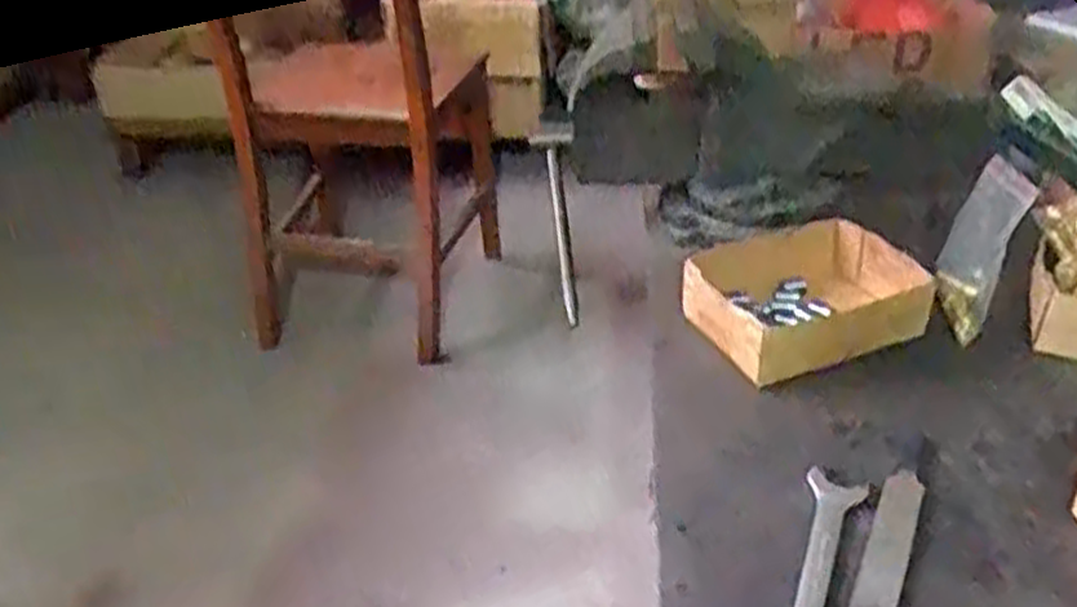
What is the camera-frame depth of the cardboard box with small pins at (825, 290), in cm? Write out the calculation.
Edges: (697, 330), (917, 261)
Real size across the view ≈ 18.4 cm
Size in pixels = √((917 − 697)² + (330 − 261)²) = 231 px
Focal length ≈ 960 px
Distance from the camera = focal length × real size ÷ size in pixels = 960 × 18.4 ÷ 231 = 76.5 cm
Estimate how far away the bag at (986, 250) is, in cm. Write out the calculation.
Edges: (1013, 164), (947, 322)
Real size across the view ≈ 13.8 cm
Size in pixels = √((1013 − 947)² + (322 − 164)²) = 171 px
Distance from the camera = focal length × real size ÷ size in pixels = 960 × 13.8 ÷ 171 = 77.5 cm
